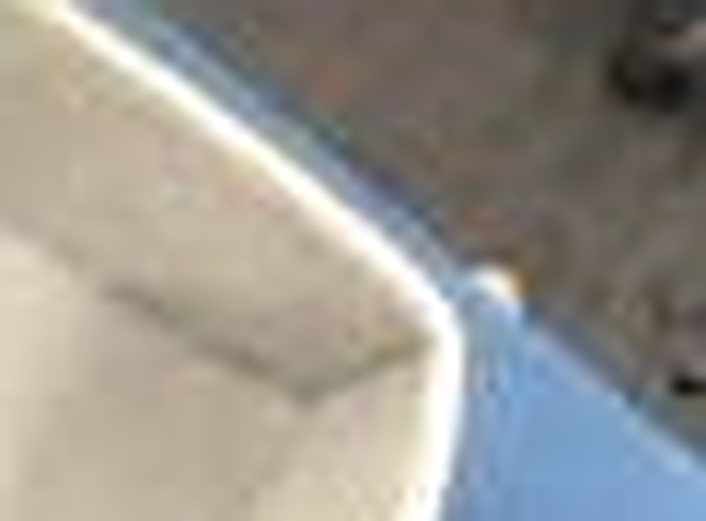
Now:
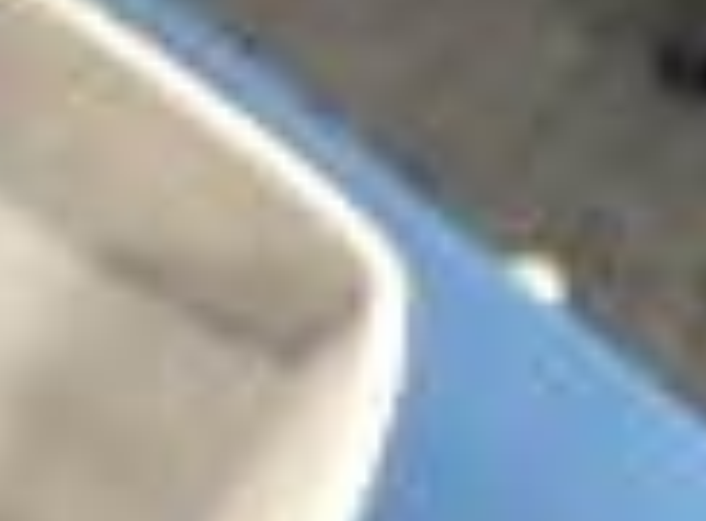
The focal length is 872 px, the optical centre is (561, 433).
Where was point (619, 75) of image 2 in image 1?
[573, 87]
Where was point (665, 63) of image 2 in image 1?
[618, 77]
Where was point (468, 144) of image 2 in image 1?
[428, 153]
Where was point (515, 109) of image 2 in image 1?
[472, 120]
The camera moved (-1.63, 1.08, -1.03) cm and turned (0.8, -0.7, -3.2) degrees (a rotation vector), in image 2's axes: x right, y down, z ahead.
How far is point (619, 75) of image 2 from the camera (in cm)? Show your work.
Match in image 1: (573, 87)
Lens distortion: too large to triangulate
Estimated depth: about 148.9 cm
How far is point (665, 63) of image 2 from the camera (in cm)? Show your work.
Match in image 1: (618, 77)
Lens distortion: too large to triangulate
Estimated depth: about 154.1 cm
